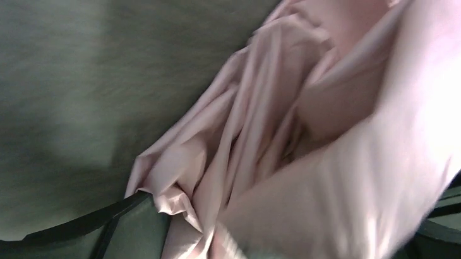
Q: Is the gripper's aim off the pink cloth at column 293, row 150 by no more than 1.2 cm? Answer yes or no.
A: No.
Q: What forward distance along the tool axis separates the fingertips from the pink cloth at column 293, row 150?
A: Approximately 1 cm.
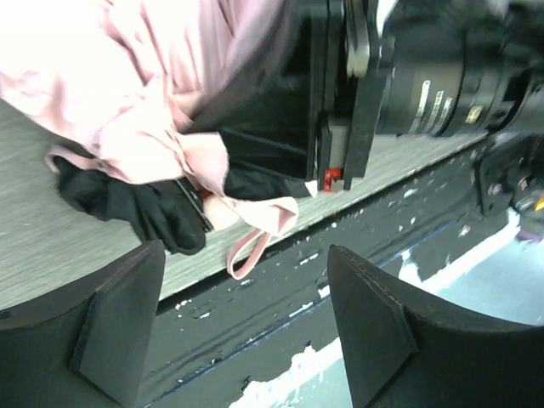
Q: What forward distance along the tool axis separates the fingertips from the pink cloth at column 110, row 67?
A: Approximately 9 cm.
